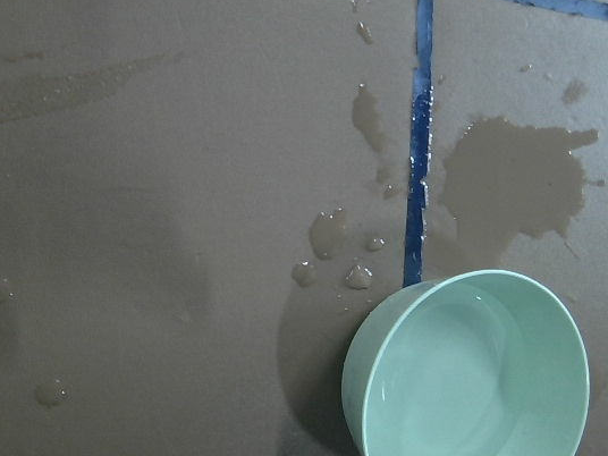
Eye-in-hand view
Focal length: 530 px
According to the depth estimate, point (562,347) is 10.0 in from the camera.
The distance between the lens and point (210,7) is 9.0 in.
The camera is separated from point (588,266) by 12.2 in.
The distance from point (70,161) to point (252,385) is 4.9 in.
